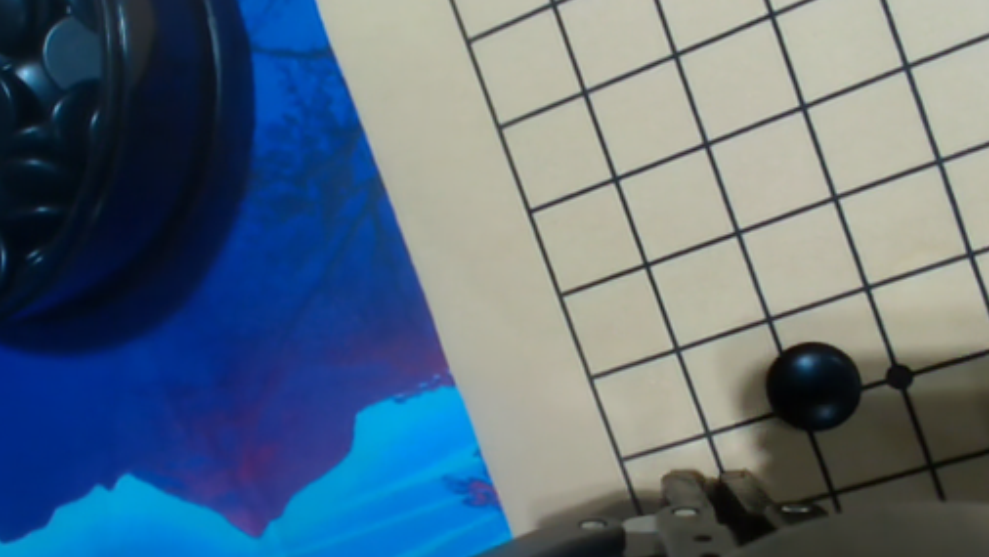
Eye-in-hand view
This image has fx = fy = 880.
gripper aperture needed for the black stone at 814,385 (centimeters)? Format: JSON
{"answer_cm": 2.2}
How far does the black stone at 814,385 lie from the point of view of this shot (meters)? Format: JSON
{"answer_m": 0.213}
